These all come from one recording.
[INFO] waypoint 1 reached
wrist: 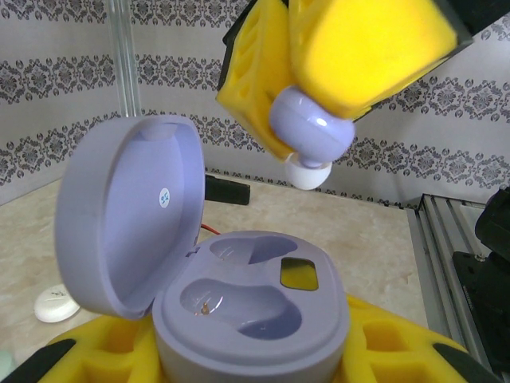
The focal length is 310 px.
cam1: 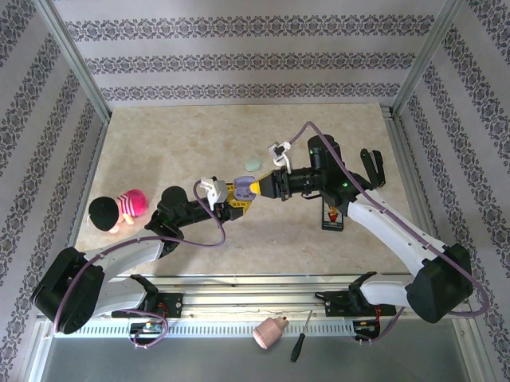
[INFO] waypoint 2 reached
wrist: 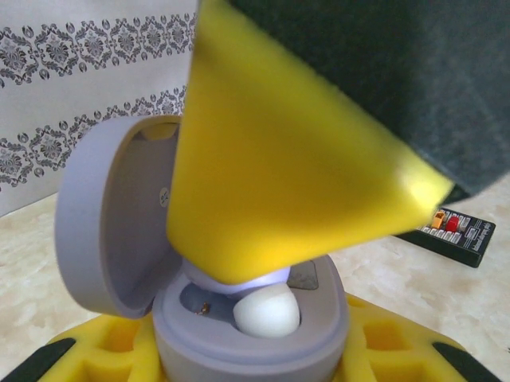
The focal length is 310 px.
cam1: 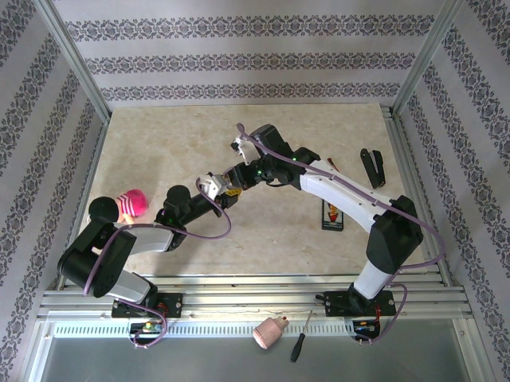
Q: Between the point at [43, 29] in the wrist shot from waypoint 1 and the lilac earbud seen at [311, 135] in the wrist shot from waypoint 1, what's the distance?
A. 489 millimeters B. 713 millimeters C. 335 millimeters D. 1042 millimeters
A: B.
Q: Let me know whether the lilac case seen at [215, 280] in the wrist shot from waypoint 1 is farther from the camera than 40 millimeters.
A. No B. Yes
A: B.
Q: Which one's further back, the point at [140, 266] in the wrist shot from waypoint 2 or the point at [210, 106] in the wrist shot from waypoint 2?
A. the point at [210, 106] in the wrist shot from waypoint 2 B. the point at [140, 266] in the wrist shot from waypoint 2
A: B.
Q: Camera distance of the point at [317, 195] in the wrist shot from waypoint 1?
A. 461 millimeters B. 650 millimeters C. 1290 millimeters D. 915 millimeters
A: B.
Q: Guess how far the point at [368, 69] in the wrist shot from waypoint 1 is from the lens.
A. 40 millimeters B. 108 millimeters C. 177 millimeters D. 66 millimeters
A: D.
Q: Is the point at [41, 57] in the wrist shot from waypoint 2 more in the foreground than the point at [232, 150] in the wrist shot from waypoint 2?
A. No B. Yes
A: A.
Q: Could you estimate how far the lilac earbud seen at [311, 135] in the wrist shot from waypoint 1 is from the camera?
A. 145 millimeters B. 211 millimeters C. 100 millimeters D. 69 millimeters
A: D.
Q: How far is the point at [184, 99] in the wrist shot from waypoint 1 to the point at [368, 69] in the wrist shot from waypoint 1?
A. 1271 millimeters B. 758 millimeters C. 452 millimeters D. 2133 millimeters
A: B.
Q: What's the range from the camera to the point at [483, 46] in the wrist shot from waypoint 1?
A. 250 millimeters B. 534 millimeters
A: B.
